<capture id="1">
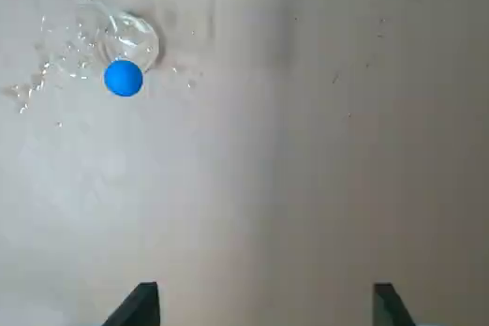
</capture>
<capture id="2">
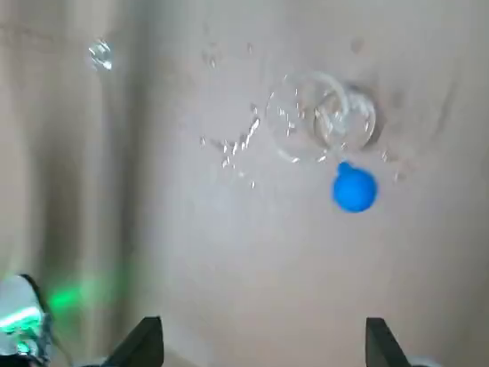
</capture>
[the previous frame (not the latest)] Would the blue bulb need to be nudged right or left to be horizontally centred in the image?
Right.

